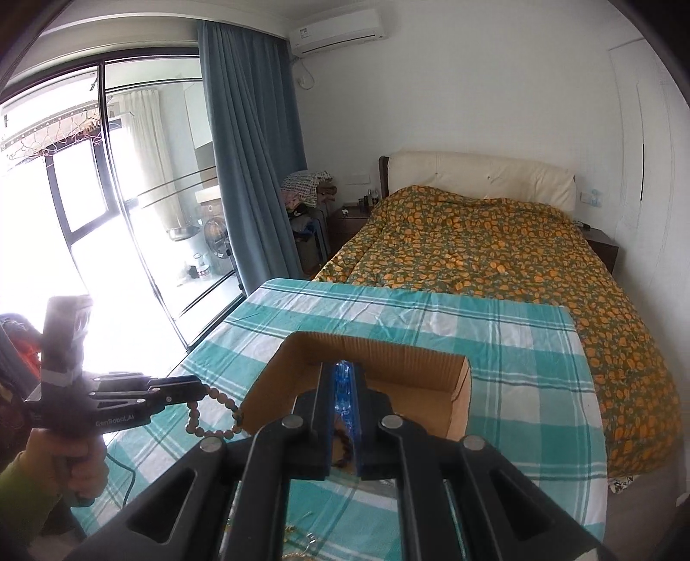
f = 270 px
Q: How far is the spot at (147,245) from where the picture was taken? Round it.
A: 88 inches
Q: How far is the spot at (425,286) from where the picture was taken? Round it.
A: 47 inches
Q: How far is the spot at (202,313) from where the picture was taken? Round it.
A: 75 inches
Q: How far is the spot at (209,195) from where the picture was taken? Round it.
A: 92 inches
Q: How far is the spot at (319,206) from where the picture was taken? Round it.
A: 91 inches
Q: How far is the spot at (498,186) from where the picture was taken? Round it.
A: 66 inches
